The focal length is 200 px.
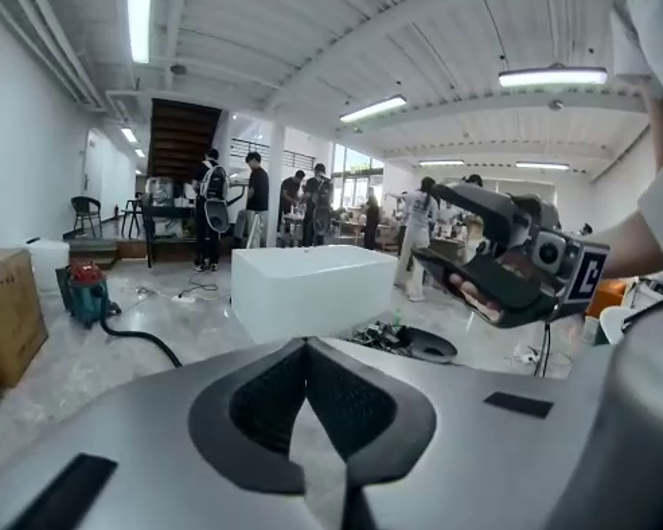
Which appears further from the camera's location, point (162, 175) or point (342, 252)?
point (162, 175)

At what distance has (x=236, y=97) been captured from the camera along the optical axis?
2.524 m

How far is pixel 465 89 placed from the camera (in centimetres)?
198.8

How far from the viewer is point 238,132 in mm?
3144

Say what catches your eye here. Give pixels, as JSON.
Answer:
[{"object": "vacuum cleaner", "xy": [82, 291]}]

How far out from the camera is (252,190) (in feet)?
8.847

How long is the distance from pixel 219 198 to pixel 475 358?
3249 mm

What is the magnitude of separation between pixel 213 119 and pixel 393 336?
4.557 m

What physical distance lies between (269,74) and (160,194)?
3.035 metres

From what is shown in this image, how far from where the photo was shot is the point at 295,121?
3.417 m

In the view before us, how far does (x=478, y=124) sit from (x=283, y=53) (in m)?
3.526

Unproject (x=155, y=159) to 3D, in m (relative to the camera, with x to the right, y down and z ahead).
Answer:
(-3.867, -2.273, 3.119)

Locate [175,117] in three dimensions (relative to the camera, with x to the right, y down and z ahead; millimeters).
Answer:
(-2831, -2685, 2489)

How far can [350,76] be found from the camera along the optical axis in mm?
2135

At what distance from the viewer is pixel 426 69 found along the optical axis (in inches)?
70.00

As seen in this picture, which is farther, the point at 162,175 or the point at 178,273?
the point at 162,175

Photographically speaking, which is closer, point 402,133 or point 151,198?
point 151,198

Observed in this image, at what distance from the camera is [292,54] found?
1690mm
